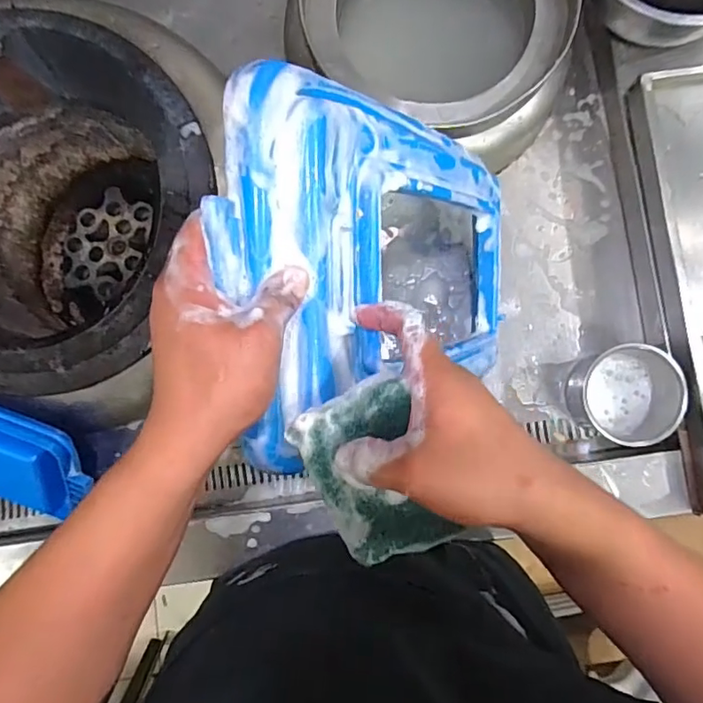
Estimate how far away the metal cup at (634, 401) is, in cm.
67.6
